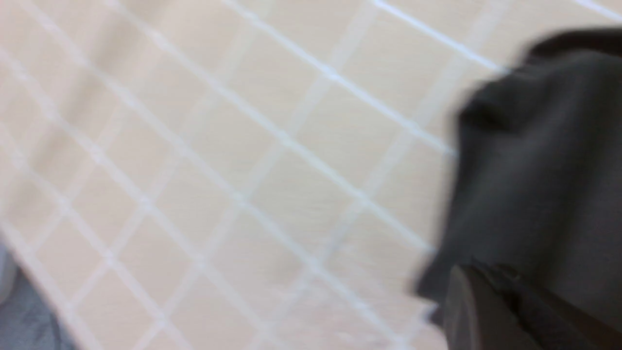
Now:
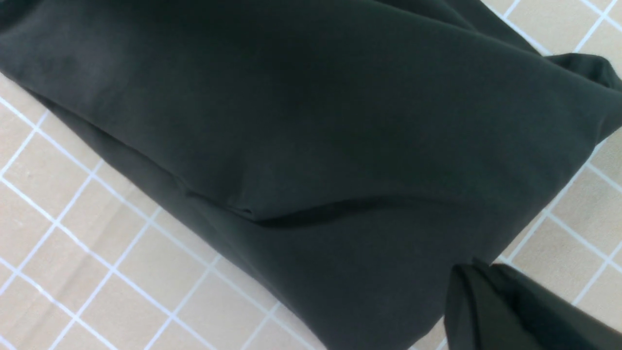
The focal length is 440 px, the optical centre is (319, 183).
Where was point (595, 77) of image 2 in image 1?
out of view
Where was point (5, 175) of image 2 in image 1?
out of view
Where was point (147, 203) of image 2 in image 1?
out of view
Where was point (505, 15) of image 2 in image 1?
out of view
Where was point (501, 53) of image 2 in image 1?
out of view
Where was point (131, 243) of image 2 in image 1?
out of view
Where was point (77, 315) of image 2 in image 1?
out of view
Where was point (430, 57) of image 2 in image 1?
out of view
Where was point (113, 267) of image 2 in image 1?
out of view
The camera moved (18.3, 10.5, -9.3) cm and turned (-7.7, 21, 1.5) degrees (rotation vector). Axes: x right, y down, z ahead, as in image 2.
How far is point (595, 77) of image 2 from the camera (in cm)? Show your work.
Match in image 1: out of view, so can't triangulate
Depth by eye ≈ 24.6 cm
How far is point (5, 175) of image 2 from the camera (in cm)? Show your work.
Match in image 1: out of view, so can't triangulate
Depth by eye ≈ 27.6 cm
